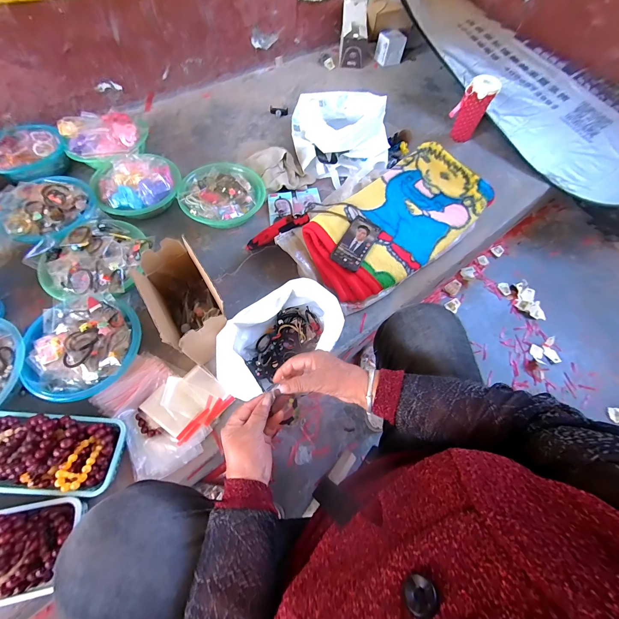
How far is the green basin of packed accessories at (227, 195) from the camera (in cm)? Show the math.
Endpoints: (176, 195), (266, 195)
Physical span ≈ 26.4 cm
Span in the image = 266 - 176 = 90 px
Focal length ≈ 280 px
Distance = focal length · physical span / span in the image = 280 · 26.4 / 90 = 82.1 cm
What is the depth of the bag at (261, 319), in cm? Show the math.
Endpoints: (216, 373), (337, 299)
Physical span ≈ 30.9 cm
Span in the image = √((337 - 216)² + (373 - 299)²) = 142 px
Distance = focal length · physical span / span in the image = 280 · 30.9 / 142 = 60.9 cm
